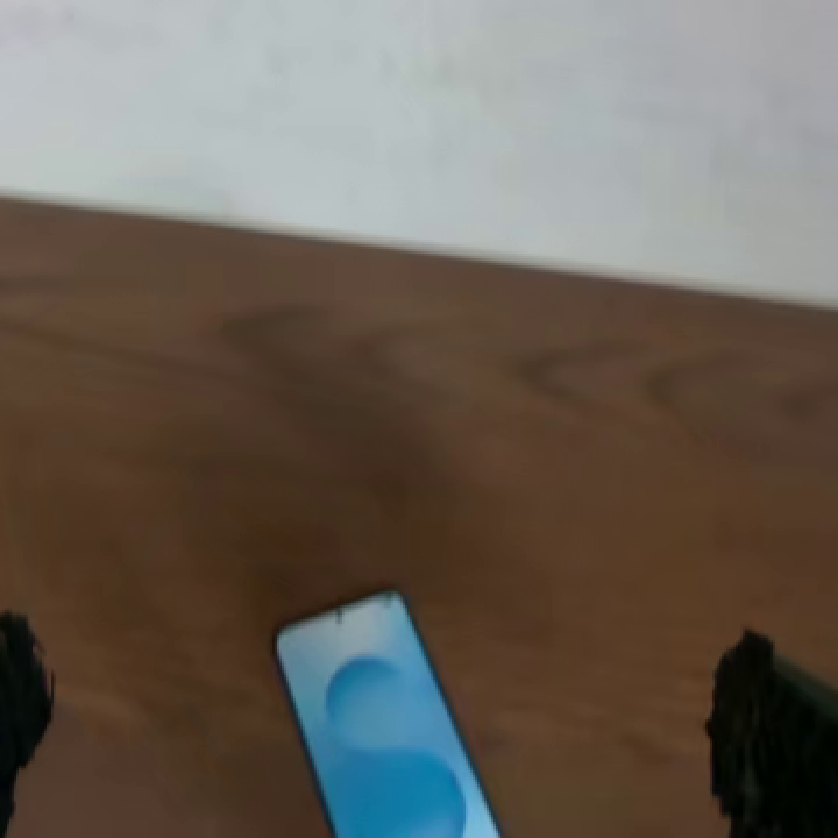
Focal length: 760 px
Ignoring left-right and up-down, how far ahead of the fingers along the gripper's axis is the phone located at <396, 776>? 0.182m
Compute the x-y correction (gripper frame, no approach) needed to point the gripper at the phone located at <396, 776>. right 0.009m; down 0.245m
